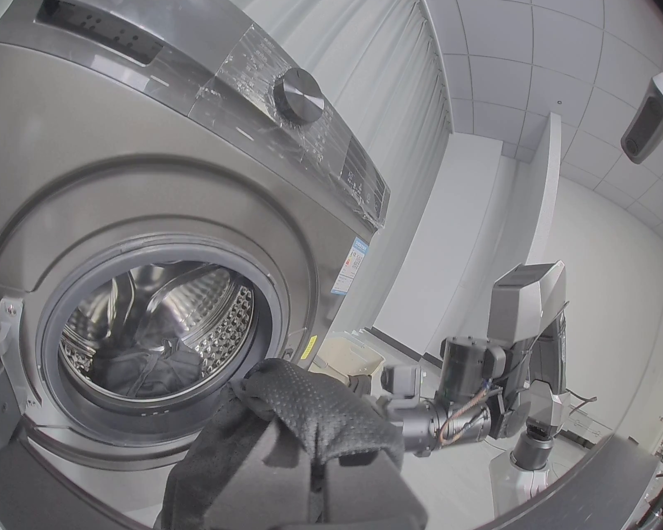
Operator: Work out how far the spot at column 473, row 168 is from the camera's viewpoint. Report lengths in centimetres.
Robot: 241 centimetres or so.
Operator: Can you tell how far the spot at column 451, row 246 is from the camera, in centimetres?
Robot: Approximately 240 centimetres.
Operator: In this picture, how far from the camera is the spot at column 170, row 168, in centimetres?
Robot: About 14 centimetres from the camera.
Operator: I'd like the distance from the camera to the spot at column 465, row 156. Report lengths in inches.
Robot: The depth is 97 inches.
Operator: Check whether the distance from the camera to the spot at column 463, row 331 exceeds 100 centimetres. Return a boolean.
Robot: True
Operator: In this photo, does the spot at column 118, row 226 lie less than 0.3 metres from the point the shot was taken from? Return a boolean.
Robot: True
